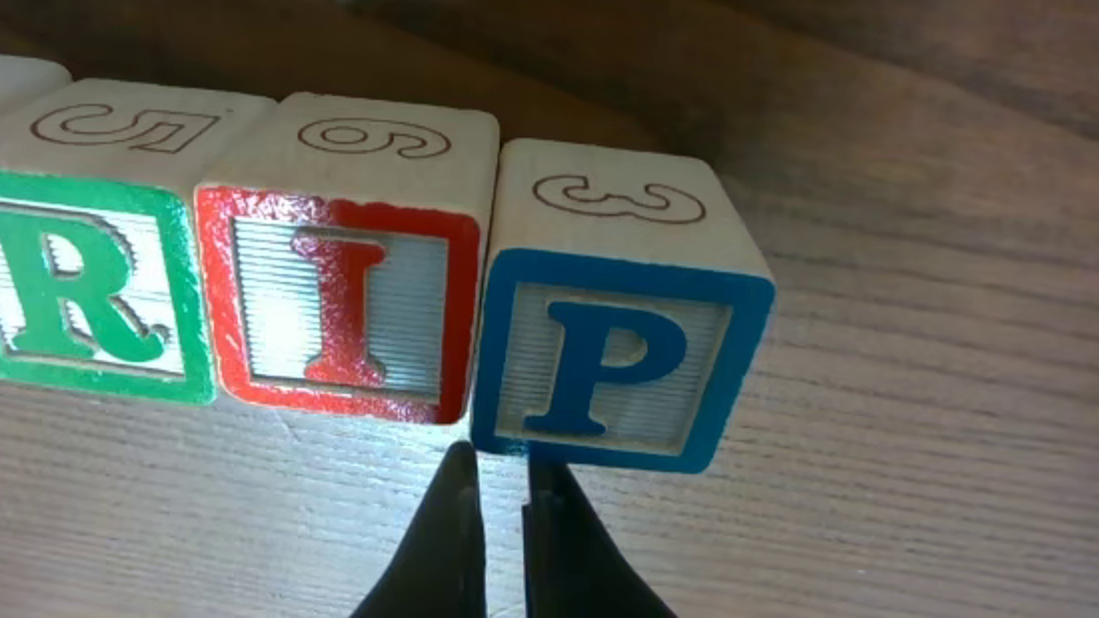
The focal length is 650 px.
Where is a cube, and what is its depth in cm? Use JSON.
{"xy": [630, 285], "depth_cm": 6.6}
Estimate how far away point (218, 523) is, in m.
0.14
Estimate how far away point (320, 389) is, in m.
0.08
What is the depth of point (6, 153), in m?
0.07
